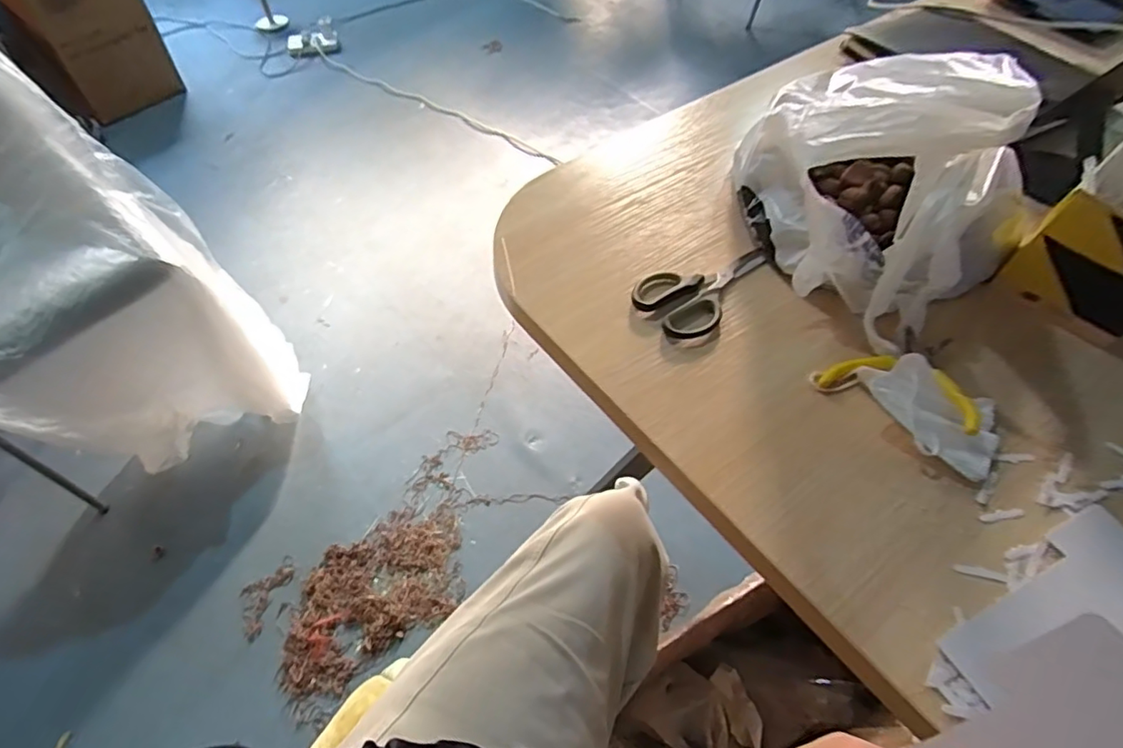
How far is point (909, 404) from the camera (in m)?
0.417
